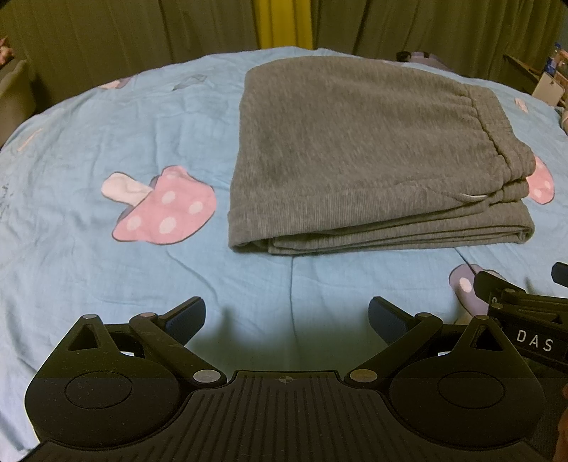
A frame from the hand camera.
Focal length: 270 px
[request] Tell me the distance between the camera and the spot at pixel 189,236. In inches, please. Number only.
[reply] 9.0
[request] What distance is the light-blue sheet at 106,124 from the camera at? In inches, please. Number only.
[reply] 13.1
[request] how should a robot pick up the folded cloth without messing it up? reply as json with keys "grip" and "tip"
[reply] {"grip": "gentle pinch through all the layers at an edge", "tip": "lift slowly and support it from below so it stays folded"}
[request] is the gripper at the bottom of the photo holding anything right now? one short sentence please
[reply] no, there's nothing between its black jaws.
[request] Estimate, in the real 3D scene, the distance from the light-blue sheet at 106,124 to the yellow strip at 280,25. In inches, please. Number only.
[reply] 34.2
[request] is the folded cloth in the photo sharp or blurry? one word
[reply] sharp
